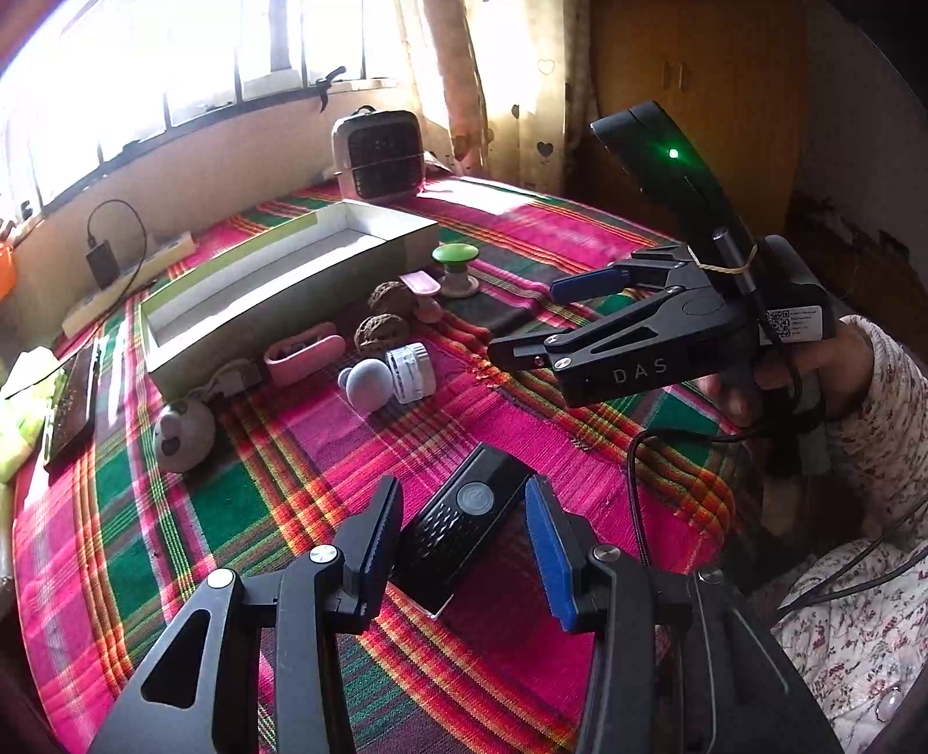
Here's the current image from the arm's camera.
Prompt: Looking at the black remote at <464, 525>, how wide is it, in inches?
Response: Maybe 1.0 inches.

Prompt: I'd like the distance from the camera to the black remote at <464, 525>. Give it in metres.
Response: About 0.114 metres from the camera.

